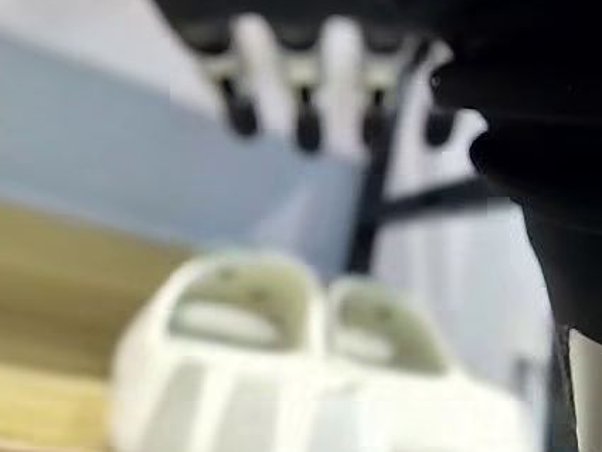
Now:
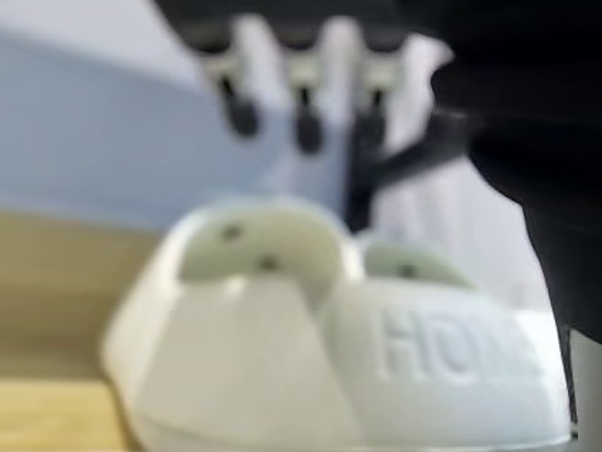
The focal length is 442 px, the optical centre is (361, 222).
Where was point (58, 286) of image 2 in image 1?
[90, 290]
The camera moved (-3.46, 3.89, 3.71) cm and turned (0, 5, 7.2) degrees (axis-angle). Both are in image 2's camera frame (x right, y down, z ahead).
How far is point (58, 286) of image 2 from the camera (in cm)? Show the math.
In image 1: (90, 290)
Lens distortion: small
Corrected for the turn = (90, 290) rotated by (0, -5, -7.2) degrees = (46, 332)
Parallax in y = 332 − 286 = 46 px
Pixels from centre = 332 − 222 = 110 px
Depth = (focal length × move down − pixels from centre × move ahead) / parallax = (442 × 3.89 − 110 × 3.71) / 46 = (1719.38 − 408.1) / 46 = 1311.28 / 46 = 28.5 cm
